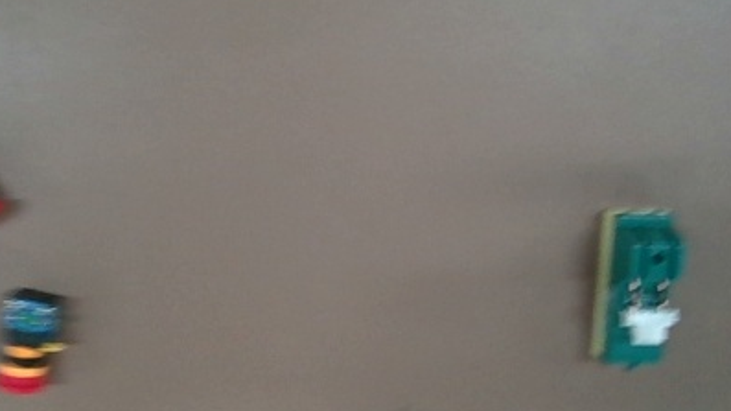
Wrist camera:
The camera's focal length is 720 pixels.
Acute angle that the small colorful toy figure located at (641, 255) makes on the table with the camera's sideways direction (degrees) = 90
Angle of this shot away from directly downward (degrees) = 12
